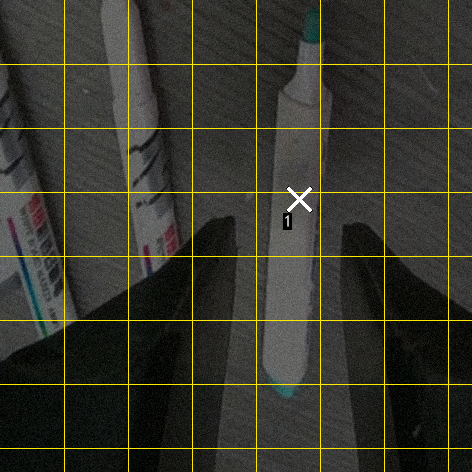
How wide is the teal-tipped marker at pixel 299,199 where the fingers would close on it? 1.2 cm
